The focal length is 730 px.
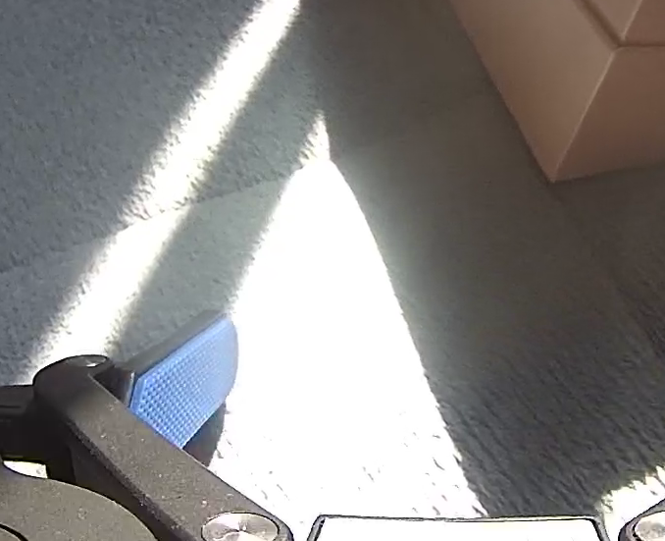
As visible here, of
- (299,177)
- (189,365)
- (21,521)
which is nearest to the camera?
(21,521)

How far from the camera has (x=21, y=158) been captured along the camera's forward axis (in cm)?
19.8

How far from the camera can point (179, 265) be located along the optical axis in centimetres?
18.7

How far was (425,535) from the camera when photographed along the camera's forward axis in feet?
0.22

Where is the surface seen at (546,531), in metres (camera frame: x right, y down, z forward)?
(0.019, 0.026, 0.065)

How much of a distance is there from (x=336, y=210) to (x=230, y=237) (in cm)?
3.1

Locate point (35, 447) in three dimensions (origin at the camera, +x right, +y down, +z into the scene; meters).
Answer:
(-0.042, 0.026, 0.096)

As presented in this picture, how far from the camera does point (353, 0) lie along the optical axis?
0.25 m

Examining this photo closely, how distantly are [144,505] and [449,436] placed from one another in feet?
0.35

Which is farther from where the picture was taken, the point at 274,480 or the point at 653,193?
the point at 653,193

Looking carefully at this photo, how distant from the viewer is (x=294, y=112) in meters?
0.22

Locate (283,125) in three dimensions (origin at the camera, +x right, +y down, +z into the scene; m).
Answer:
(-0.015, -0.043, 0.216)

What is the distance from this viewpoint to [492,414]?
0.17 meters

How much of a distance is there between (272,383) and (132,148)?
0.08 metres

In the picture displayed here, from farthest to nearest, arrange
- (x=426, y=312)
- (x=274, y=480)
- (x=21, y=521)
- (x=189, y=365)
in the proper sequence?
(x=426, y=312) > (x=274, y=480) > (x=189, y=365) > (x=21, y=521)

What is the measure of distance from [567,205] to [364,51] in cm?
8.5

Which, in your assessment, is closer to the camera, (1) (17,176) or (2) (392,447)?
(2) (392,447)

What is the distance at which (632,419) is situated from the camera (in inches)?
6.79

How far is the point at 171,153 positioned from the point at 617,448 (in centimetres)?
14.4

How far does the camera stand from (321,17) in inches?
9.60

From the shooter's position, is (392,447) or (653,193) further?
(653,193)

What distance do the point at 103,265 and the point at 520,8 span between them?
13.9 cm

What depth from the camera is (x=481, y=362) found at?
0.588 feet
